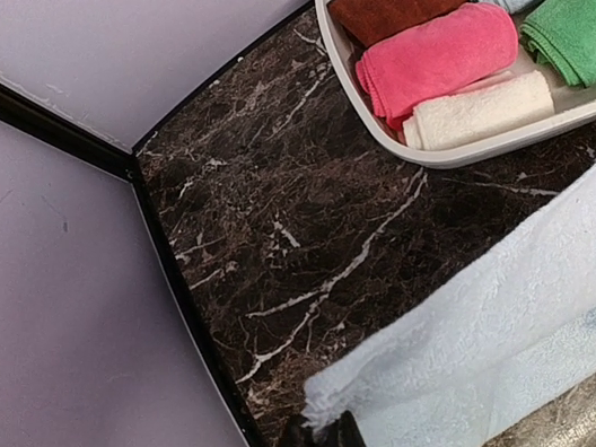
What's the depth of the point at (488, 422) in this frame? Approx. 25.3 centimeters
What's the depth of the point at (534, 1) in this frame? Approx. 31.4 centimeters
What's the depth of the point at (142, 99) in this frame? Approx. 49.6 centimeters
What's the depth of the point at (332, 287) in this frame? Approx. 36.2 centimeters
What's the depth of the point at (524, 60) in this frame? Approx. 32.7 centimeters
What's the depth of the point at (38, 6) in this frame? Approx. 31.1 centimeters
I need to know if the point at (66, 385) is closer than 10 centimeters to the camera. Return a boolean. False
